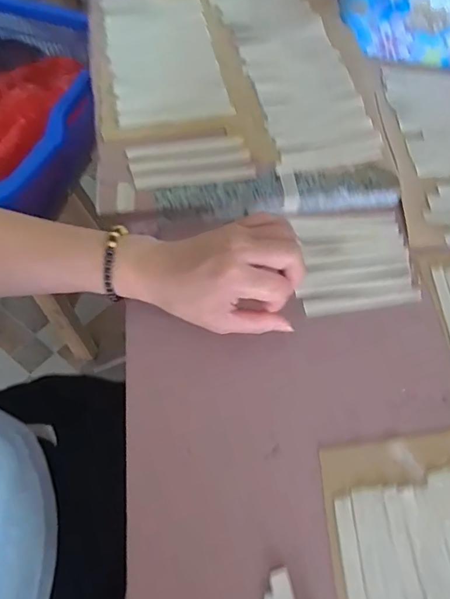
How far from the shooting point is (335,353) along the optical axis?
1.287 ft

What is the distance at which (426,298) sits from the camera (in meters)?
0.415

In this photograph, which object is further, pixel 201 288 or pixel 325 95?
pixel 325 95

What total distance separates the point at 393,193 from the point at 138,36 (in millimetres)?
347

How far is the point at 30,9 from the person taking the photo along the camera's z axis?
791mm

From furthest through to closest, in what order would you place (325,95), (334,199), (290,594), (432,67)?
(432,67), (325,95), (334,199), (290,594)

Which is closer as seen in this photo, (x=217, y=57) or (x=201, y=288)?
(x=201, y=288)

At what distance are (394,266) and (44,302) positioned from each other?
718mm

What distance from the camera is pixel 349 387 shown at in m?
0.378

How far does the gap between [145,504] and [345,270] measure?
269 mm

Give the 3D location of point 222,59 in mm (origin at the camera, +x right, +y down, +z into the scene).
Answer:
(1, -278, 537)

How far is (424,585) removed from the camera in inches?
12.05

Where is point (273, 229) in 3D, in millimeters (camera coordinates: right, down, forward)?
(39, -53, 344)

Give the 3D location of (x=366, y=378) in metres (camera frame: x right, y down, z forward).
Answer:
(0.124, 0.068, 0.381)

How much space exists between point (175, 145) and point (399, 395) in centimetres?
32.4

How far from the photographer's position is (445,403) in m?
0.364

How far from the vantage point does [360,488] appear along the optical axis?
33.5 centimetres

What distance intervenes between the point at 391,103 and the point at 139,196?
33.5 cm

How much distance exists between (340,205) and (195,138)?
0.536 feet

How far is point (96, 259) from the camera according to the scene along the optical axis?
1.188ft

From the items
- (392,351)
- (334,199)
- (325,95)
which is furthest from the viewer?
(325,95)

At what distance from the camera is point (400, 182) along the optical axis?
0.459 m

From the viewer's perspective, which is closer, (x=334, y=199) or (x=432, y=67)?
(x=334, y=199)
